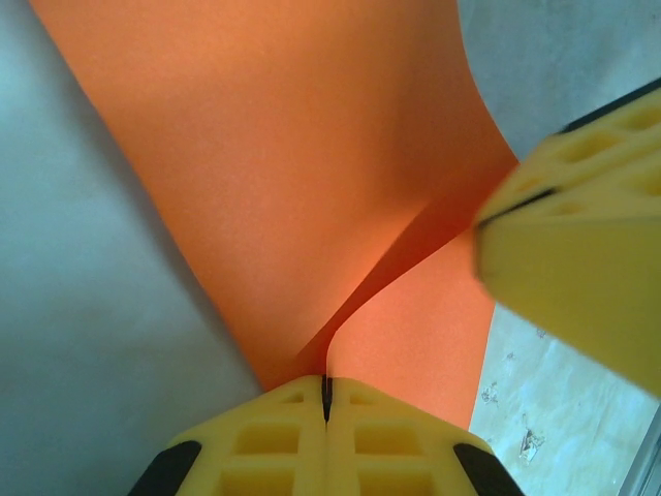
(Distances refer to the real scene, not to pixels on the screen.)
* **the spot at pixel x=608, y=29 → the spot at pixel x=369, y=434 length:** 19 centimeters
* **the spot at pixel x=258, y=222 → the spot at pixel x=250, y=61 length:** 3 centimeters
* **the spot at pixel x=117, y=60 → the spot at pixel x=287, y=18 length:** 3 centimeters
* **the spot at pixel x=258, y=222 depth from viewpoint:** 8 centimeters
